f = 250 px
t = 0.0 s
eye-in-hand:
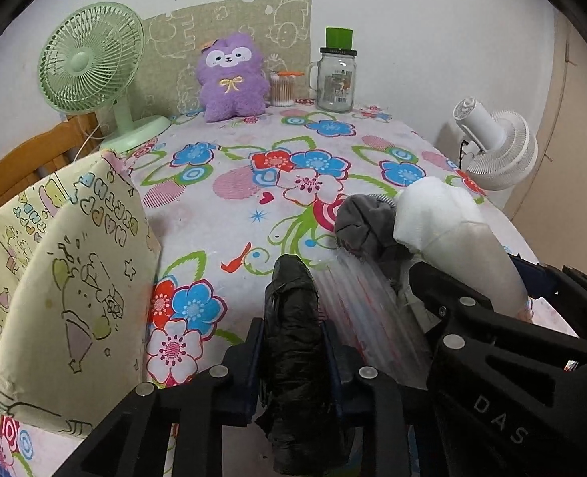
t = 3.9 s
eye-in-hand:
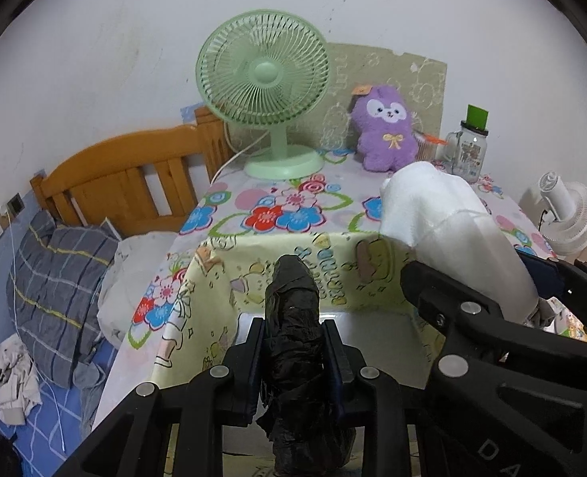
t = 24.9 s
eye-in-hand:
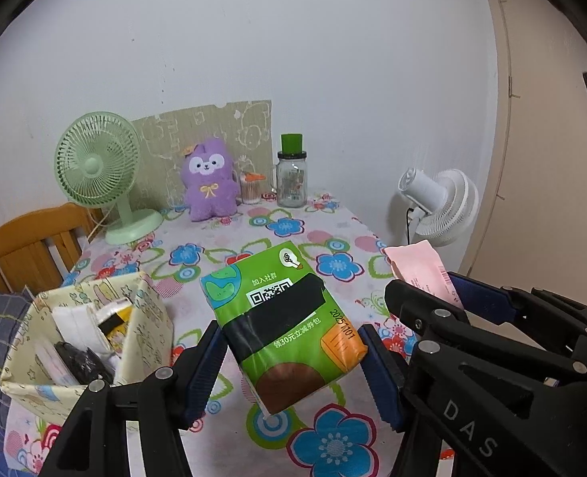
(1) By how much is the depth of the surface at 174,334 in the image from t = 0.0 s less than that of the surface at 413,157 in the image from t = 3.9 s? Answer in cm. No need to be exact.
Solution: 34
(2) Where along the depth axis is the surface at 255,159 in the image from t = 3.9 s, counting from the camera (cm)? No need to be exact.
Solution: 51
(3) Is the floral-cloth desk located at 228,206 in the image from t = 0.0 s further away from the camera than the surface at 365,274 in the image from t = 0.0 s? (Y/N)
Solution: Y.
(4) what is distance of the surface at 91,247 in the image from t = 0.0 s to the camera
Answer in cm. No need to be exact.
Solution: 9
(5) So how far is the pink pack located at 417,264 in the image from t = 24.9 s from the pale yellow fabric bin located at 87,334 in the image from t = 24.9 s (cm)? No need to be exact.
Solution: 34
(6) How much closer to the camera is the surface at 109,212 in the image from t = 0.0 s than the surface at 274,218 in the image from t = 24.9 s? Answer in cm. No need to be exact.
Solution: 47
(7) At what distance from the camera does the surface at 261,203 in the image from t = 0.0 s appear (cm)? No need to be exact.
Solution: 23
